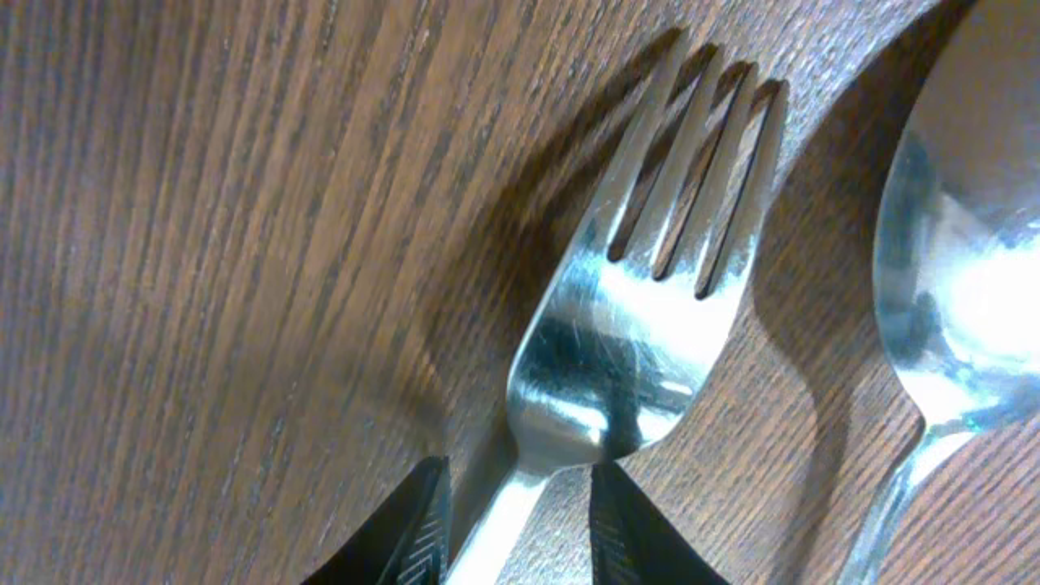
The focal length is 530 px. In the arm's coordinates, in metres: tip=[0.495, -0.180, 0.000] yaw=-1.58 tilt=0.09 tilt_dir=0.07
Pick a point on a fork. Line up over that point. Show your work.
Fork: pixel (626, 333)
Where the gripper would land: (514, 465)
Offset right in the picture ≈ 0.018 m
Offset up in the picture ≈ 0.030 m
Picture right, in the arm's axes = (cos(yaw), sin(yaw)) = (cos(-1.58), sin(-1.58)) = (-0.009, -1.000)
Picture up, in the arm's axes = (-sin(yaw), cos(yaw)) = (1.000, -0.009)
Move = offset right × picture right + offset up × picture up = 0.018 × (-0.009, -1.000) + 0.030 × (1.000, -0.009) = (0.030, -0.018) m
New position = tip + move = (0.495, -0.180) + (0.030, -0.018) = (0.525, -0.198) m
Distance to move = √(0.030² + (-0.018)²) = 0.035 m
Already lined up (within 0.02 m)? 0.035 ≥ 0.02, so no
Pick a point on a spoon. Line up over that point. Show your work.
Spoon: pixel (959, 218)
Where the gripper would land: (514, 465)
Offset right in the picture ≈ 0.068 m
Offset up in the picture ≈ 0.049 m
Picture right, in the arm's axes = (cos(yaw), sin(yaw)) = (cos(-1.58), sin(-1.58)) = (-0.009, -1.000)
Picture up, in the arm's axes = (-sin(yaw), cos(yaw)) = (1.000, -0.009)
Move = offset right × picture right + offset up × picture up = 0.068 × (-0.009, -1.000) + 0.049 × (1.000, -0.009) = (0.048, -0.068) m
New position = tip + move = (0.495, -0.180) + (0.048, -0.068) = (0.543, -0.248) m
Distance to move = √(0.048² + (-0.068)²) = 0.083 m
Already lined up (within 0.02 m)? 0.083 ≥ 0.02, so no
